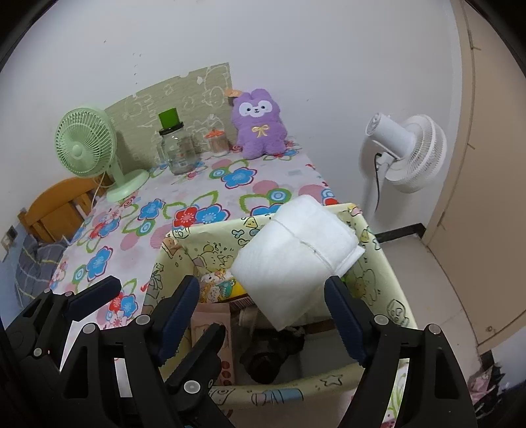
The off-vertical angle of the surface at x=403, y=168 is 27°.
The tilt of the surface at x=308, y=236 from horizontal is 17°.
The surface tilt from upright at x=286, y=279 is 52°.
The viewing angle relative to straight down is 51°.
